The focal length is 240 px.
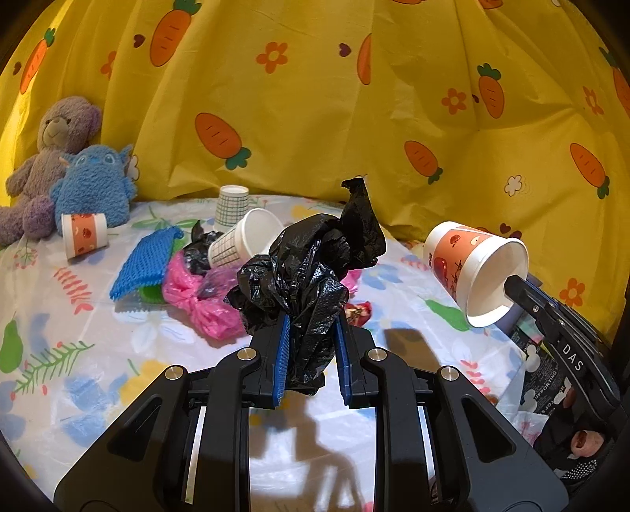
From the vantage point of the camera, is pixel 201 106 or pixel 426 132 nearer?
pixel 201 106

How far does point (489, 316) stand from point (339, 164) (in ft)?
1.471

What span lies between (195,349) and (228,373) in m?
0.163

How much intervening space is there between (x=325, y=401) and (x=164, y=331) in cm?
16.8

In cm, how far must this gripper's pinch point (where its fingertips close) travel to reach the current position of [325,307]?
3.3

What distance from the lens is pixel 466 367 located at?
0.225 meters

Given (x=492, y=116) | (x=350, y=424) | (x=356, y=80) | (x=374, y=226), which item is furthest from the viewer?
(x=492, y=116)

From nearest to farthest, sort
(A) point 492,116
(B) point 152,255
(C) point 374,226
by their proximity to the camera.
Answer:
1. (C) point 374,226
2. (B) point 152,255
3. (A) point 492,116

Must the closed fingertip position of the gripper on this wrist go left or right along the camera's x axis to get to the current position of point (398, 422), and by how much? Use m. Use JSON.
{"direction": "right", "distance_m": 0.022}

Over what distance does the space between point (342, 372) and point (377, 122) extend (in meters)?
0.626

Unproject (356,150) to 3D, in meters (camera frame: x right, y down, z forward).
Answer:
(0.100, -0.226, 0.498)

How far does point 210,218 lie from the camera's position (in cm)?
43.9

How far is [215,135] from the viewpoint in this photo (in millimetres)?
472

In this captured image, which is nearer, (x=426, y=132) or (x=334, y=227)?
(x=334, y=227)

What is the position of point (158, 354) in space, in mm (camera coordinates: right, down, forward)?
(-142, 95, 173)

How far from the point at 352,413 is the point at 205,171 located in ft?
1.790

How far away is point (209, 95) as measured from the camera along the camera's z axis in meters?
0.411

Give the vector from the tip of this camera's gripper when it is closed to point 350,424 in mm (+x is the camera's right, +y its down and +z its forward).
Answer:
(32, 108, 27)

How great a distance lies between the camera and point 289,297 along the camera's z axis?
0.104 m

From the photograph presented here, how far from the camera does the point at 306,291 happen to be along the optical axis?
0.338 ft

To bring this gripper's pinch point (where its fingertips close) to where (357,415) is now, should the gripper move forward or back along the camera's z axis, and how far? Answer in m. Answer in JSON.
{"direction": "forward", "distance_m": 0.036}

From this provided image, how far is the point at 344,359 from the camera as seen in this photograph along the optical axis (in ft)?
0.249

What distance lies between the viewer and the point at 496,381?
200mm

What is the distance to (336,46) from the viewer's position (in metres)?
0.351

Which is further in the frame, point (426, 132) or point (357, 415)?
point (426, 132)

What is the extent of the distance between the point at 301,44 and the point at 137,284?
0.524 meters

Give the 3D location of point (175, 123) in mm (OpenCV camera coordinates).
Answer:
(-253, -237, 346)
